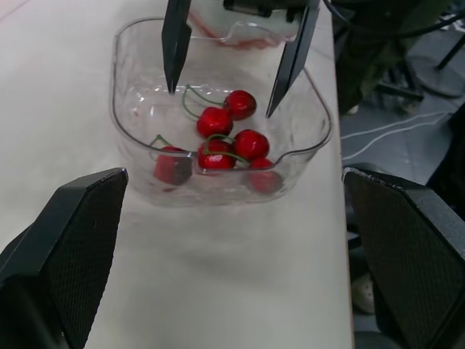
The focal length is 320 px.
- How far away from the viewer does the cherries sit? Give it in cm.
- 27.6 cm
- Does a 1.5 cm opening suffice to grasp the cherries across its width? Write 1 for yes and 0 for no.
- 0
